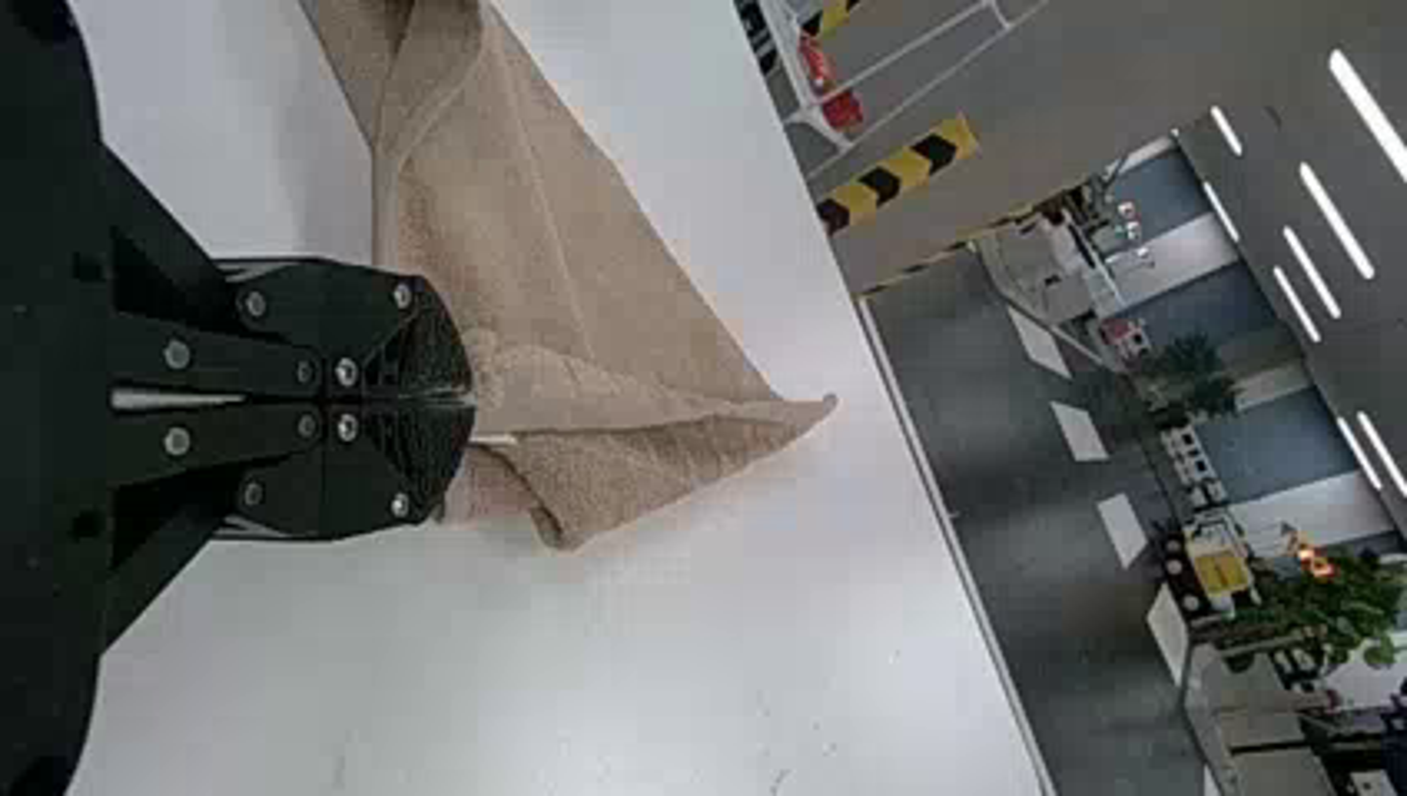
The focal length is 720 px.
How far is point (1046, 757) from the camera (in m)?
2.872
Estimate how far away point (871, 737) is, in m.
0.407
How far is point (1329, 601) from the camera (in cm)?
690.7
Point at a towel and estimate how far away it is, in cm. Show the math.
Location: (549, 280)
Edge pixels: (332, 67), (696, 489)
Apparent size = sqrt((696 - 332)^2 + (489 - 67)^2) = 557 px
Actual size: about 25.9 cm
Depth = focal length * actual size / apparent size = 720 * 25.9 / 557 = 33.5 cm
